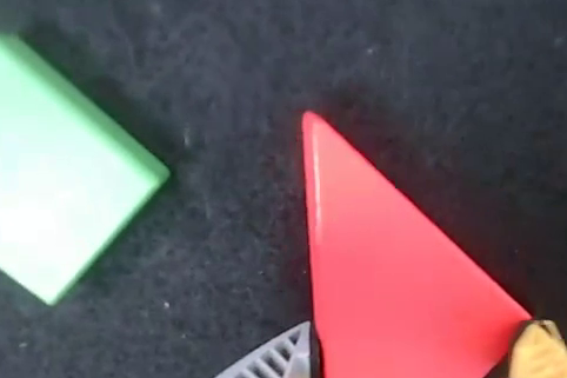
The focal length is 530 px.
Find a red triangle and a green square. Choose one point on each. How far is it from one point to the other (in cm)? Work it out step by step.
Red triangle: at (413, 322), depth ≈ 11.0 cm
Green square: at (66, 178), depth ≈ 9.1 cm
Difference in the image plane ≈ 6.7 cm
Depth difference = 11.0 − 9.1 = 1.9 cm
Straight-line distance = √(difference in the image plane² + depth difference²) = √(6.7² + 1.9²) = 7.0 cm
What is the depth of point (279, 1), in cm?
9.2
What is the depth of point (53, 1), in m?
0.090
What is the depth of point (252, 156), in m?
0.102
